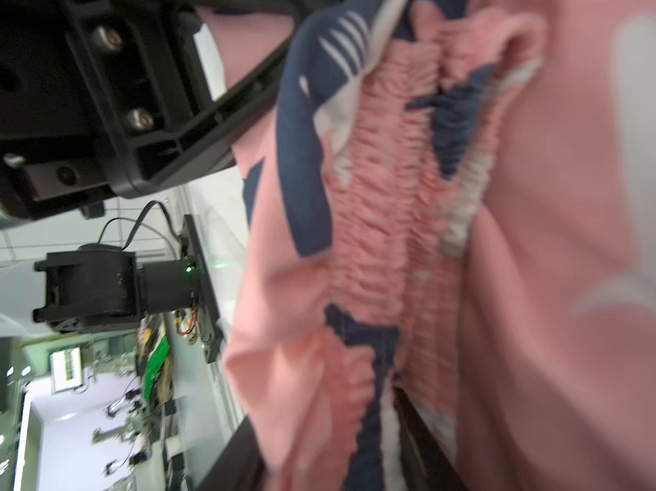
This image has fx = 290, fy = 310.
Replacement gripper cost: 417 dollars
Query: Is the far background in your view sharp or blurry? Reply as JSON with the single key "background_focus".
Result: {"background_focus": "blurry"}
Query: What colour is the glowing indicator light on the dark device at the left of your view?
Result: Green
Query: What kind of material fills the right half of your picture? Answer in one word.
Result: Fabric
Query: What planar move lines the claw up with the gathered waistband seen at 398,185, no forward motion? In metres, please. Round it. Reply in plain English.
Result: To aim the arm at the gathered waistband seen at 398,185, jog it 0.02 m right and 0.07 m up.
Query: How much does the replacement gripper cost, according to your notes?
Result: 417 dollars
